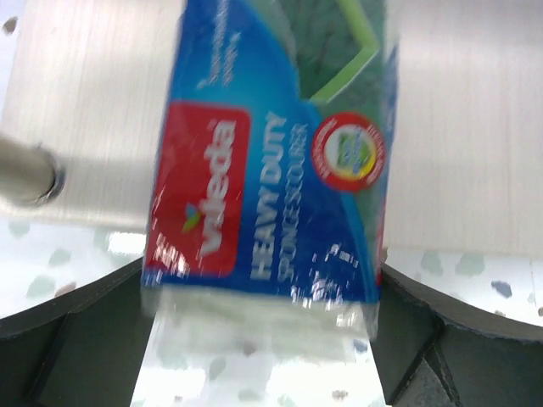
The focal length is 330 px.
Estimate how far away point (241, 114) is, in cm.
10.1
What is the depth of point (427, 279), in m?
0.23
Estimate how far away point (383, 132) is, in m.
0.10
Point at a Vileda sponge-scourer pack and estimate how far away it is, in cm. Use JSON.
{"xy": [266, 220], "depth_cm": 9.7}
